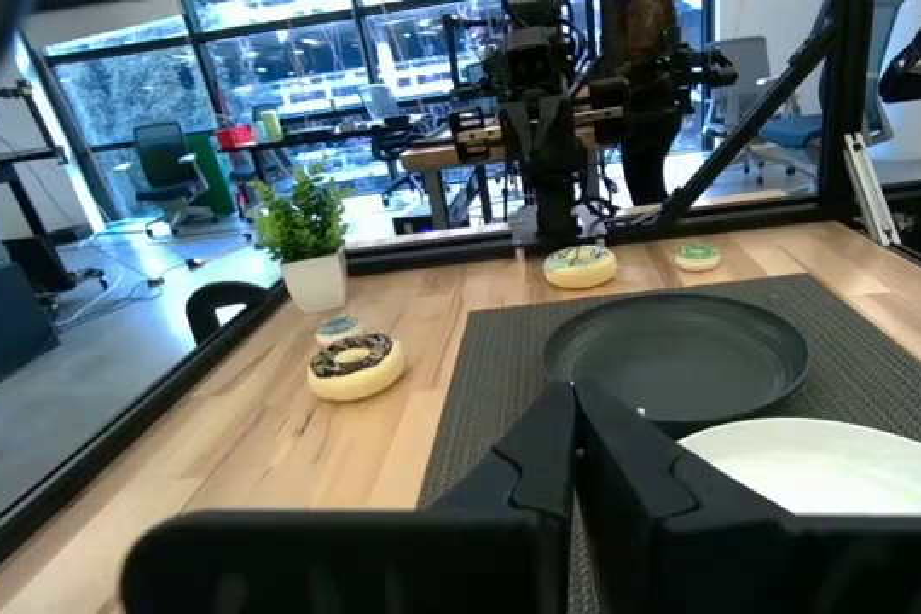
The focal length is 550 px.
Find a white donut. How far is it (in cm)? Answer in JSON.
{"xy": [345, 381], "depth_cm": 44.9}
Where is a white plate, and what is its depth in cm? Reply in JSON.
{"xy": [831, 468], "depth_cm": 30.5}
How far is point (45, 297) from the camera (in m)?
3.610
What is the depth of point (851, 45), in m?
0.639
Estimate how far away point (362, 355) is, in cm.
48.1
